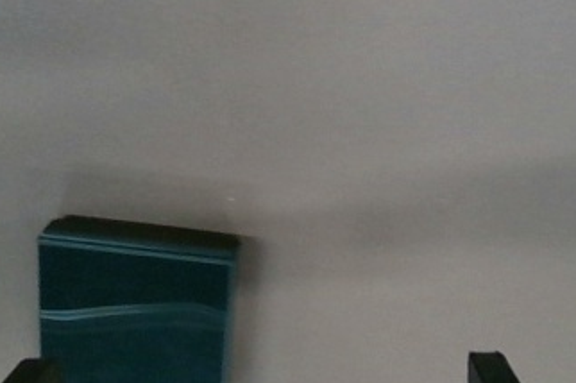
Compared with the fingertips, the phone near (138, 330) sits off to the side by 2.0in left.
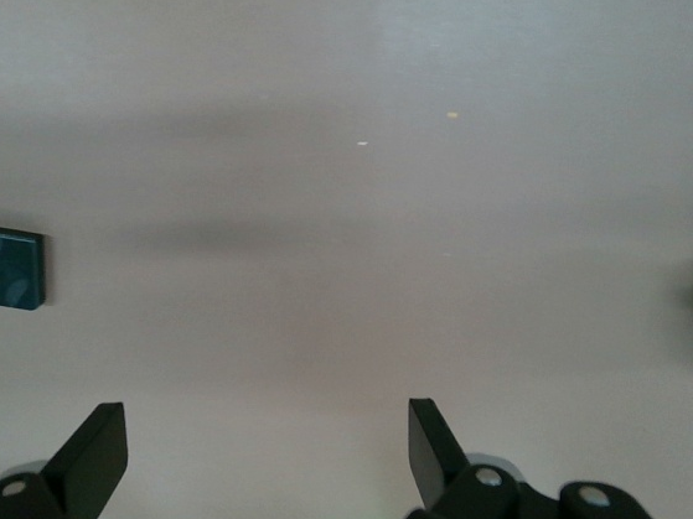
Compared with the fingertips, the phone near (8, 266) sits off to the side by 11.3in left.
